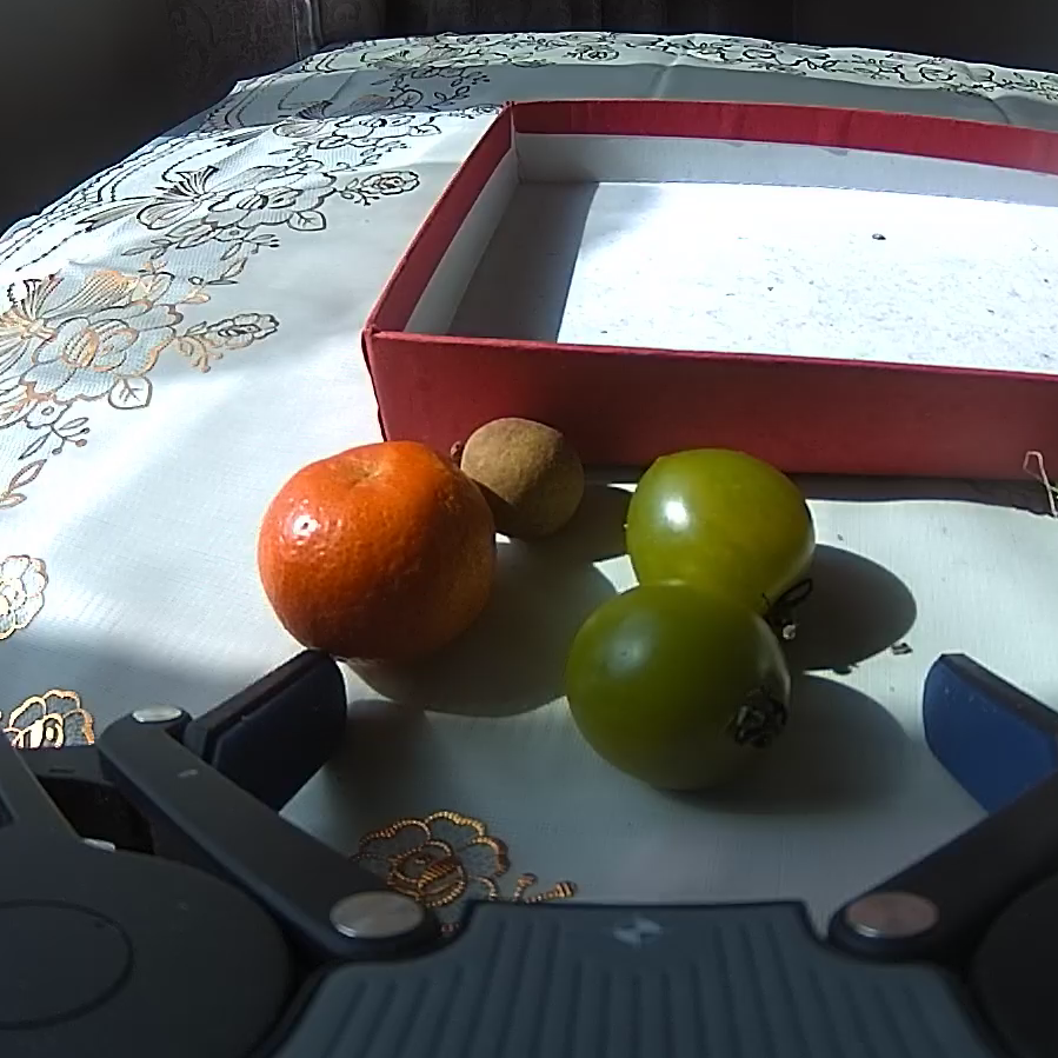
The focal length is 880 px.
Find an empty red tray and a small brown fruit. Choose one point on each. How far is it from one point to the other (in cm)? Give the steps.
Empty red tray: at (896, 413), depth ≈ 18.2 cm
Small brown fruit: at (525, 478), depth ≈ 17.2 cm
Offset across the image ≈ 7.9 cm
Depth offset = 18.2 - 17.2 = 1.0 cm
Total distance = √(offset across the image² + depth offset²) = √(7.9² + 1.0²) = 8.0 cm
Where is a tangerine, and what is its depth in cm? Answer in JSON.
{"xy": [374, 564], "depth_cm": 13.9}
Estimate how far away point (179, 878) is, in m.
0.060
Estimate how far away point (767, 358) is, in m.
0.177
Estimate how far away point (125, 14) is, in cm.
61.6
